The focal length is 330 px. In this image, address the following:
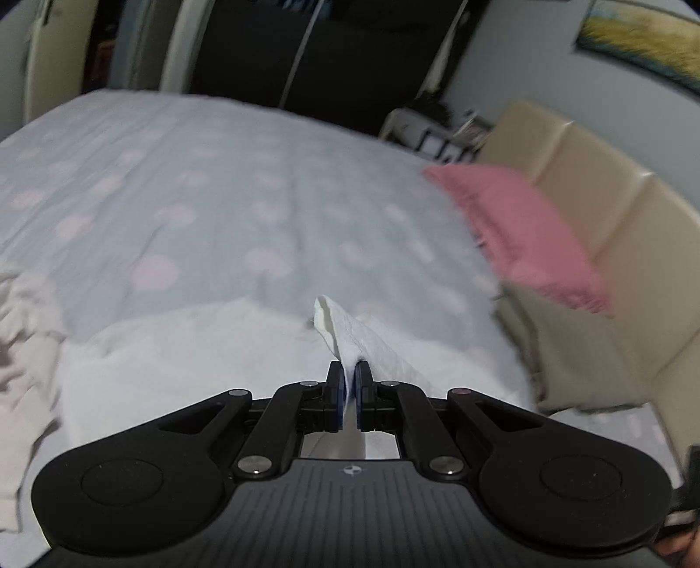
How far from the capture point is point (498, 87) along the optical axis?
1.538 meters

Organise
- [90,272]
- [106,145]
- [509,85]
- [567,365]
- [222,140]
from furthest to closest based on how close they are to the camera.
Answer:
1. [509,85]
2. [222,140]
3. [106,145]
4. [567,365]
5. [90,272]

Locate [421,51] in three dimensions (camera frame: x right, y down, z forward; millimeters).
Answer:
(475, -1659, 1767)

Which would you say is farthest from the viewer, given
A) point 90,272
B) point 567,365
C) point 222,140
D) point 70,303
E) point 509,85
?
point 509,85

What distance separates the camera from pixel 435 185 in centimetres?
114.2

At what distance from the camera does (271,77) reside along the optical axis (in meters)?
1.758

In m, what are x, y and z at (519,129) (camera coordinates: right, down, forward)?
(0.791, -0.772, 1.270)

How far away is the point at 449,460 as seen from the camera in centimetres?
6.2

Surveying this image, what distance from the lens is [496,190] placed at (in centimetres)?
98.7

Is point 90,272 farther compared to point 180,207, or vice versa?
point 180,207

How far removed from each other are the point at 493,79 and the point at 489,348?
6.131ft

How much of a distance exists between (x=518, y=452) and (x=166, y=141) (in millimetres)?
892

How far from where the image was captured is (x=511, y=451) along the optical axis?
2.38 inches

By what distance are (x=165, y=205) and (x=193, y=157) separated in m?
0.232

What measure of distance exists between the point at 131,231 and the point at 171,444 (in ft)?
1.544

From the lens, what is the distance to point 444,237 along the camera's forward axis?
0.811 m

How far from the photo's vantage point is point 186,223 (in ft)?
1.541

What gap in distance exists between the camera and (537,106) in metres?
1.169

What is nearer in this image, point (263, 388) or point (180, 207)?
point (263, 388)

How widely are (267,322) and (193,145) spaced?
0.583 metres

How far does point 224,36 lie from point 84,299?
2077mm

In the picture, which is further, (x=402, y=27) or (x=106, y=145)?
(x=402, y=27)

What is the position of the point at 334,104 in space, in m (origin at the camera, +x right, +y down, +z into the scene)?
(-0.118, -1.273, 1.951)
